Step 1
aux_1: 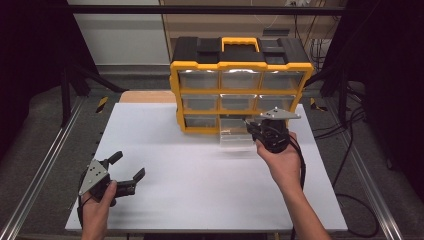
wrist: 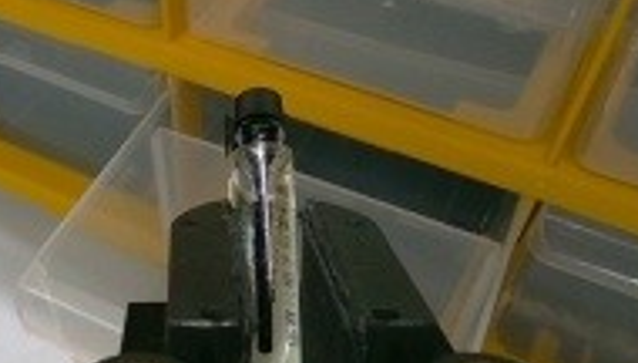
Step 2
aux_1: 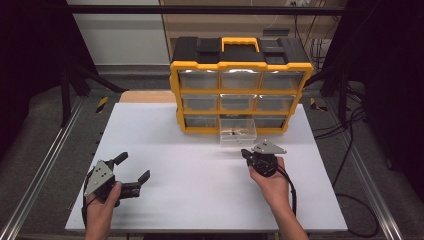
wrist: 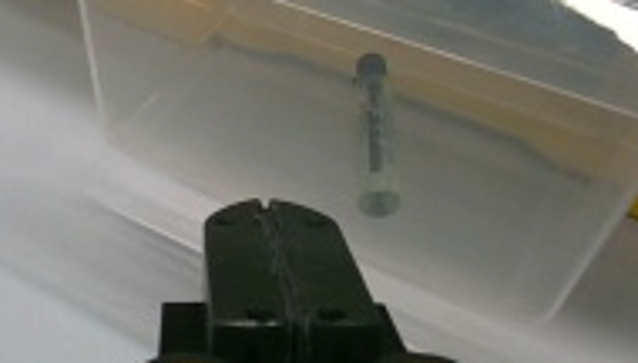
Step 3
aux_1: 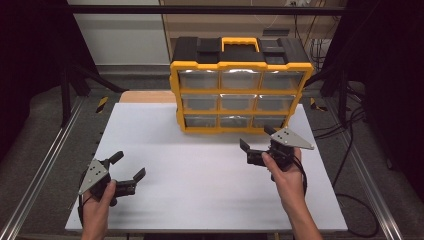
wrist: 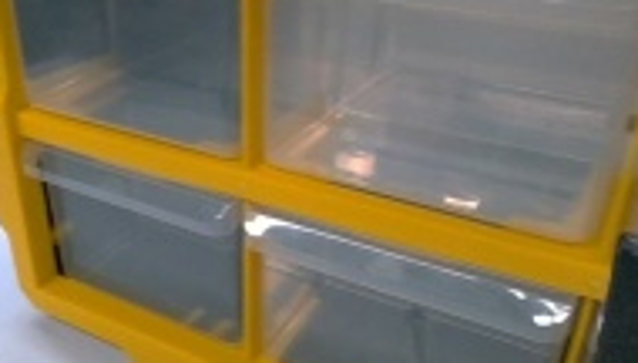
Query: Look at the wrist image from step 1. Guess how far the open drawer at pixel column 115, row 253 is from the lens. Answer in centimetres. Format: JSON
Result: {"estimate_cm": 22.4}
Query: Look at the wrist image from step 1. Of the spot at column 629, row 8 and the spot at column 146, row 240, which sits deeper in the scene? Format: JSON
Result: {"estimate": "spot at column 146, row 240"}
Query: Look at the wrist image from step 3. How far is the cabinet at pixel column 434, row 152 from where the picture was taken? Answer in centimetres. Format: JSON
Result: {"estimate_cm": 24.3}
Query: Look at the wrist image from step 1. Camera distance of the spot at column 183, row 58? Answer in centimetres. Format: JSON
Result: {"estimate_cm": 23.4}
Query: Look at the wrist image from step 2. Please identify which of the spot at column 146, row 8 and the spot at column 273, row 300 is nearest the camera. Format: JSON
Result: {"estimate": "spot at column 273, row 300"}
